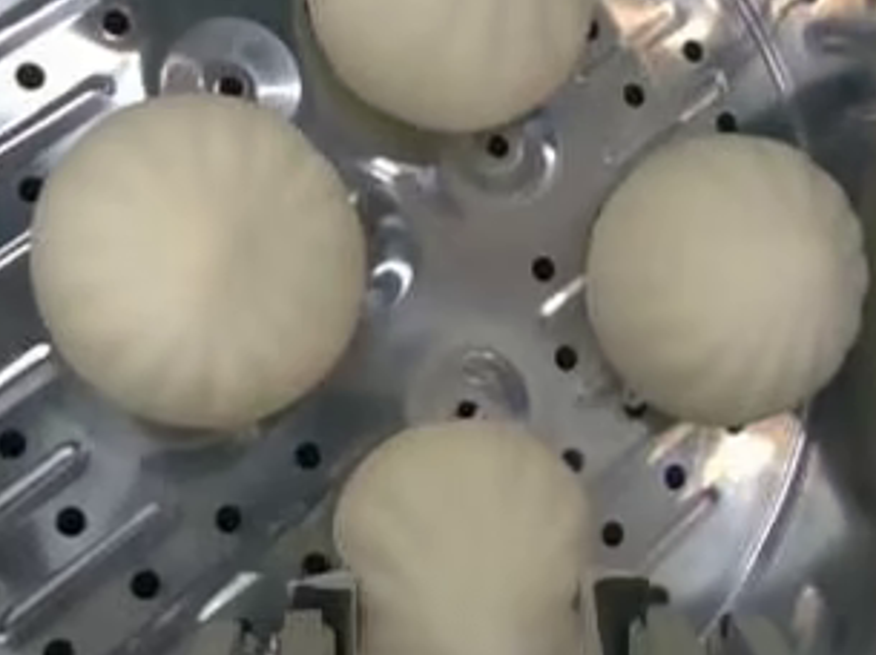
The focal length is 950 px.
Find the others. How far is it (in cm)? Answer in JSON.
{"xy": [199, 259], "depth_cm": 20.0}
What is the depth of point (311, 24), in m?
0.237
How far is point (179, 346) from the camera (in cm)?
20.2
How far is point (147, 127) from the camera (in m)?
0.206
